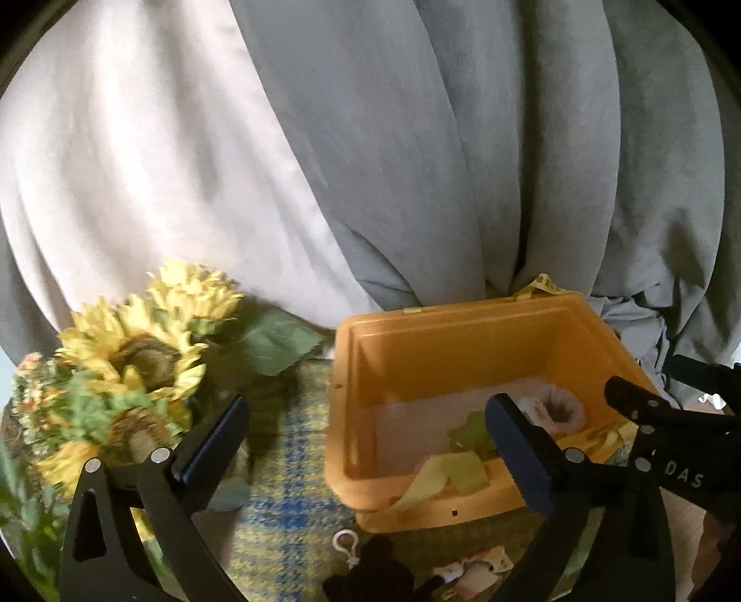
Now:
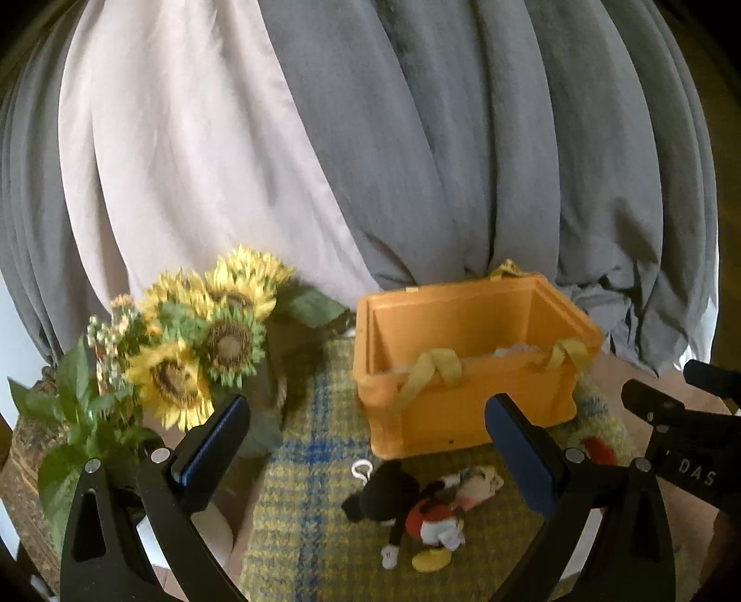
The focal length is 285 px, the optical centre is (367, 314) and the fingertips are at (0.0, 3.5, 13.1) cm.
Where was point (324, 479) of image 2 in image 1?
[302, 549]
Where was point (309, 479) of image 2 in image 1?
[284, 547]
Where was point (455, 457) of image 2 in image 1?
[459, 535]
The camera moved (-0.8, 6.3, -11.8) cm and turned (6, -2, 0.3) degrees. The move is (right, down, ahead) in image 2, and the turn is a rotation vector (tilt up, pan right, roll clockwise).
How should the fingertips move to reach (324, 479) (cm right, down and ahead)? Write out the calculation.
Same point in image 1: (302, 549)
Lens distortion: too large to triangulate
Depth ≈ 31.0 cm
Right of the camera ≈ -5.3 cm
Down from the camera ≈ 20.8 cm
From the fingertips = (right, down, depth) - fingertips = (-5.3, 20.8, 31.0) - (0.0, 3.5, 13.1) = (-5.3, 17.3, 17.9) cm
Between the fingers? no
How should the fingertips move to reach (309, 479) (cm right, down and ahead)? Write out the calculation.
Same point in image 1: (284, 547)
Lens distortion: too large to triangulate
Depth ≈ 31.4 cm
Right of the camera ≈ -7.4 cm
Down from the camera ≈ 21.1 cm
From the fingertips = (right, down, depth) - fingertips = (-7.4, 21.1, 31.4) - (0.0, 3.5, 13.1) = (-7.4, 17.6, 18.3) cm
Between the fingers? no
